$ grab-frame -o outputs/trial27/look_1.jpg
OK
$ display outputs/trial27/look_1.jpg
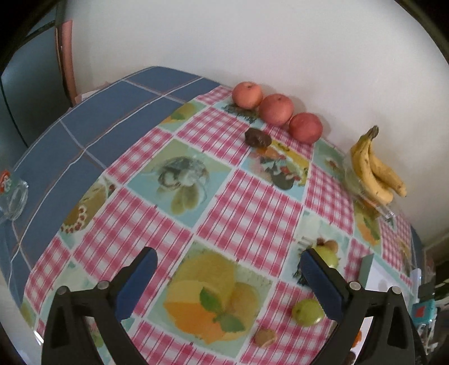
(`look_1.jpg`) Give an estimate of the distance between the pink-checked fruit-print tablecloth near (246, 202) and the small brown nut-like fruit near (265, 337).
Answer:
18.2 cm.
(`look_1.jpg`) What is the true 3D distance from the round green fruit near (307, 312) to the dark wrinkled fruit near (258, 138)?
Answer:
26.6 cm.
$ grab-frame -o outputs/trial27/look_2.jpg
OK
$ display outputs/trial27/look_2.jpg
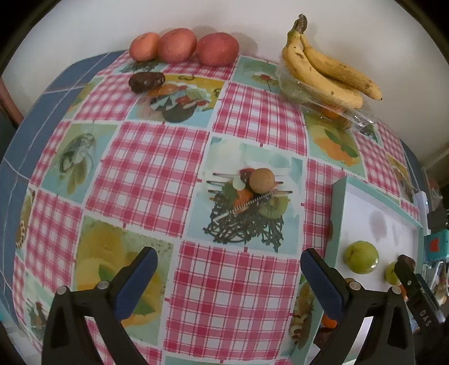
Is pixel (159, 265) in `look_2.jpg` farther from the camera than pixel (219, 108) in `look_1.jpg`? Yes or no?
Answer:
No.
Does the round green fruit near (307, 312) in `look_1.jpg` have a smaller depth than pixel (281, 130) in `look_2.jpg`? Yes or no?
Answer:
Yes.
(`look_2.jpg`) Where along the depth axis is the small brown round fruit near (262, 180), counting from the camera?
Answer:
16.2 cm.
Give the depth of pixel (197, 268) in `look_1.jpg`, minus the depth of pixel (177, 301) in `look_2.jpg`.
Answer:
5.0 cm.
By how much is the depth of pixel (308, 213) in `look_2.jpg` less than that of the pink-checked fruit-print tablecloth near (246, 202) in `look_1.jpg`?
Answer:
6.3 cm.
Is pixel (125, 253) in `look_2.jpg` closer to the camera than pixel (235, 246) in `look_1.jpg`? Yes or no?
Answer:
Yes.
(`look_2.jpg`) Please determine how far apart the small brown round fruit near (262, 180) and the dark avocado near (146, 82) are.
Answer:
20.7 cm.
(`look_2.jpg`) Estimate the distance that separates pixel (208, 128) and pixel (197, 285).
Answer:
17.2 cm.
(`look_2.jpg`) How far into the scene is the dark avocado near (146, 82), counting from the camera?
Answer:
18.2 cm.
